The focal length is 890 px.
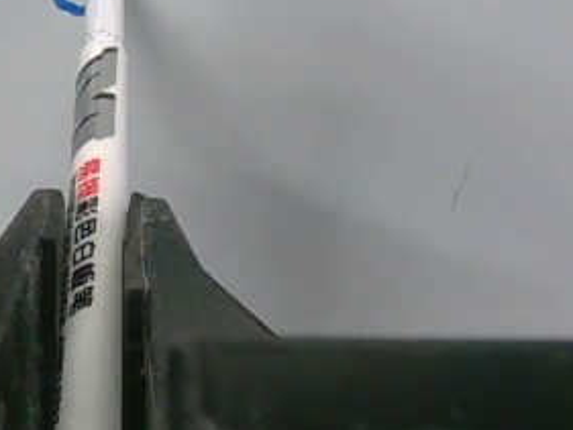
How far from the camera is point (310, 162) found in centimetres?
25.6

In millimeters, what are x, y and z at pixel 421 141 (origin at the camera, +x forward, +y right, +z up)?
(259, 37, 21)

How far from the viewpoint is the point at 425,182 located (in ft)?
0.888

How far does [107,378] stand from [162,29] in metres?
0.117

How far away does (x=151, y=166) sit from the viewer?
0.802ft

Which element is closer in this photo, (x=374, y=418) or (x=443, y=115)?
(x=374, y=418)

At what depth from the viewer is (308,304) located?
300 mm

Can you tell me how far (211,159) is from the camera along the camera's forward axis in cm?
24.7

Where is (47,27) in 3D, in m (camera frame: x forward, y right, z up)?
(0.207, -0.058, 0.045)

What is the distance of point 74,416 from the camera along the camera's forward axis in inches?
4.52

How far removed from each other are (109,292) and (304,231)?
0.491ft

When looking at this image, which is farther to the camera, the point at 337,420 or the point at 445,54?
the point at 445,54

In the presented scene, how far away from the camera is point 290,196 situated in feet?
0.866

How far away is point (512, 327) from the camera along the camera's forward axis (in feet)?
1.089

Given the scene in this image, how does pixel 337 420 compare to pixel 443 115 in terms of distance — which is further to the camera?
pixel 443 115

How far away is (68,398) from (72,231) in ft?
0.102

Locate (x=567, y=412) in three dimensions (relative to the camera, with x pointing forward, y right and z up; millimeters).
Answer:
(37, 10, -7)

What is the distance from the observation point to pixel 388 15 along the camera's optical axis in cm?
22.6

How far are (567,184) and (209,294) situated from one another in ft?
0.665

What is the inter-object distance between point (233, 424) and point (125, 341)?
92mm

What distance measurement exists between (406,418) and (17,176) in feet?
0.709
